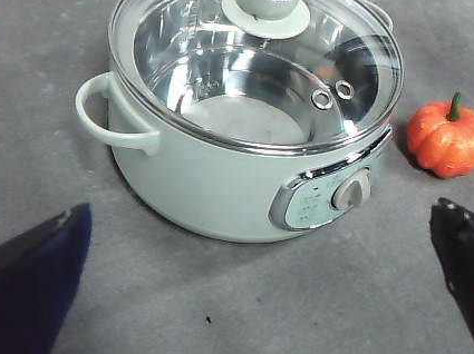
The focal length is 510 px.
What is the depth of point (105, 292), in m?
0.392
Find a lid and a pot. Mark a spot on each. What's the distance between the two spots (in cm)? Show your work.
Lid: at (253, 56), depth ≈ 50.1 cm
Pot: at (251, 84), depth ≈ 52.6 cm
Gap across the image ≈ 2.6 cm
Depth gap = 52.6 − 50.1 = 2.5 cm
Total distance = √(gap across the image² + depth gap²) = √(2.6² + 2.5²) = 3.6 cm
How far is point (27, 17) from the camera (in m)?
0.601
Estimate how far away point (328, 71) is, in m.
0.491
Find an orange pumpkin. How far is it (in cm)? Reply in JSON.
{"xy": [450, 139], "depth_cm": 49.7}
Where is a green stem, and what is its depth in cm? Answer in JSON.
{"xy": [454, 115], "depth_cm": 51.1}
